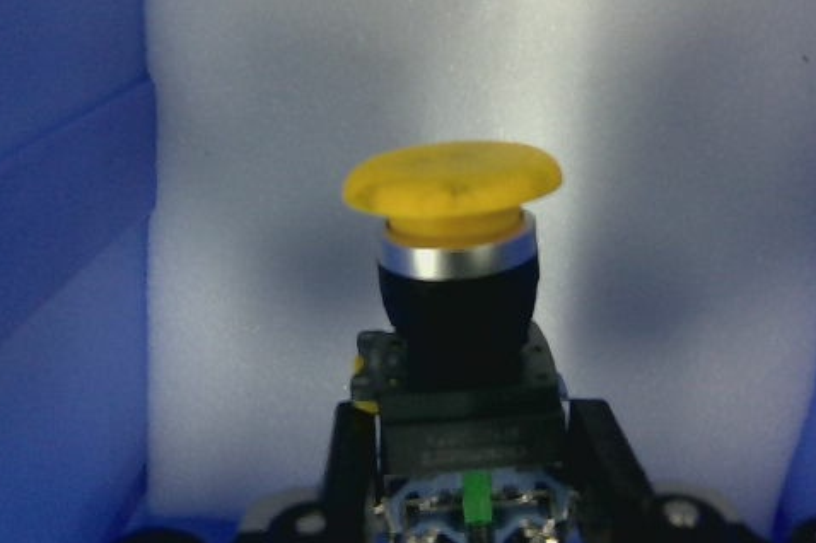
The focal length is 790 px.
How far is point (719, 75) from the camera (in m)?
0.186
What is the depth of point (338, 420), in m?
0.148
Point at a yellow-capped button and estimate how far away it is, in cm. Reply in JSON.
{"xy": [456, 193], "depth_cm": 14.3}
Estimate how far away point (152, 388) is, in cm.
21.5
